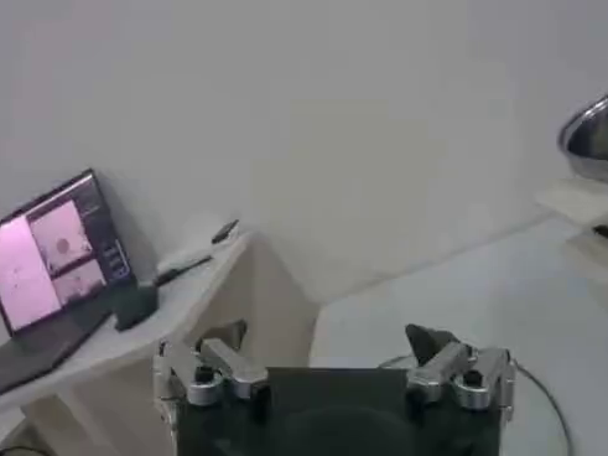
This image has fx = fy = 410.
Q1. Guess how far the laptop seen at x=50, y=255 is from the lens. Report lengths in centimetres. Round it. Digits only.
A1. 87

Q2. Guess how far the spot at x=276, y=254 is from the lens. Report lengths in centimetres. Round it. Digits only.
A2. 83

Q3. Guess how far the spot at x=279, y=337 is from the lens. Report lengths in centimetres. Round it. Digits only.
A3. 90

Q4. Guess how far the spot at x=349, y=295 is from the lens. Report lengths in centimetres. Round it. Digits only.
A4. 82

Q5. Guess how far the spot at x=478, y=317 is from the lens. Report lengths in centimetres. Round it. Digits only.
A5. 57

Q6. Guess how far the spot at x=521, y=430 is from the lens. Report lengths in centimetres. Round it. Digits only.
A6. 40

